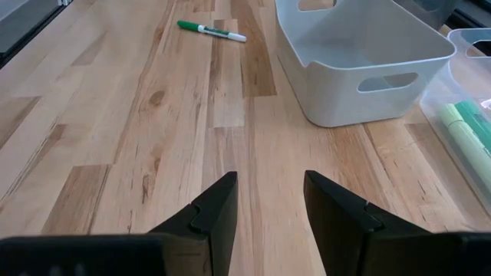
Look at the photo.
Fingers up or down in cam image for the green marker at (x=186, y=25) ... Up
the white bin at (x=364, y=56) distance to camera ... 35.8 cm
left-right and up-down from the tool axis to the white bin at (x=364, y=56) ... Right by 15.4 cm and up by 4.2 cm
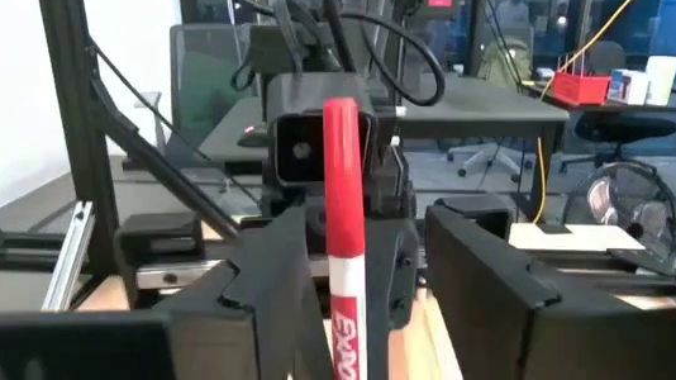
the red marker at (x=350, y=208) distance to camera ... 12.1 cm
